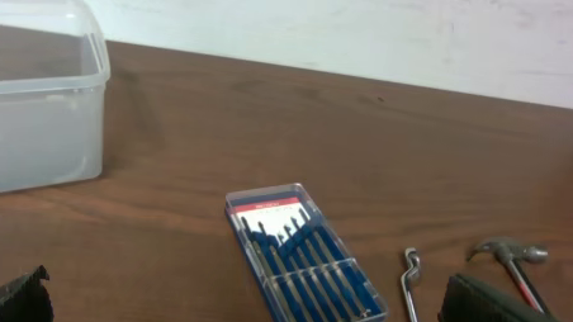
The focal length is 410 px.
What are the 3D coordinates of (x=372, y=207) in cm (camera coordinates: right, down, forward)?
(7.5, 4.1, 37.9)

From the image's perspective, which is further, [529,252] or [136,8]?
[136,8]

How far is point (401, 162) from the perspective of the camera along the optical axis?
17.69 inches

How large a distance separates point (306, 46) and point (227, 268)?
38.6 cm

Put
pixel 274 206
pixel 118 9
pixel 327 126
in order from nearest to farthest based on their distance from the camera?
1. pixel 274 206
2. pixel 327 126
3. pixel 118 9

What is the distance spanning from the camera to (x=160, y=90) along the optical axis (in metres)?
0.476

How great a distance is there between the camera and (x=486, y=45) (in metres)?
0.606

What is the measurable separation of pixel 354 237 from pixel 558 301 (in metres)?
0.156

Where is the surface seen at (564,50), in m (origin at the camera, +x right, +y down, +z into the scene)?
(0.388, -0.156, 0.619)

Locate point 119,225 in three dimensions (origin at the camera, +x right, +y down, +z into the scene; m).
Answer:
(-0.126, 0.048, 0.299)

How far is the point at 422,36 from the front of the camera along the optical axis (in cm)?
59.0

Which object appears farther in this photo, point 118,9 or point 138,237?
point 118,9

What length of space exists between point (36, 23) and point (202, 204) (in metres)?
0.231

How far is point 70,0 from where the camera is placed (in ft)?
1.180

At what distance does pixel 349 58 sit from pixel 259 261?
392mm

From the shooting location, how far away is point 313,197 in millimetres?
374

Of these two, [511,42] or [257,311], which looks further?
[511,42]

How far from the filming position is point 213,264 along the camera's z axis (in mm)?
289

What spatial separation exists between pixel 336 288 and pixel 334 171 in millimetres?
147

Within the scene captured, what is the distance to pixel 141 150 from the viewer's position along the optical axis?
37.8cm

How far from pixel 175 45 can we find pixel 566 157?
0.521 meters

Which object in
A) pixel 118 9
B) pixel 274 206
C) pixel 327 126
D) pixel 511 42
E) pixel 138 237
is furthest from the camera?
pixel 511 42

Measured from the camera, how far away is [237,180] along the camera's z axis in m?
0.370
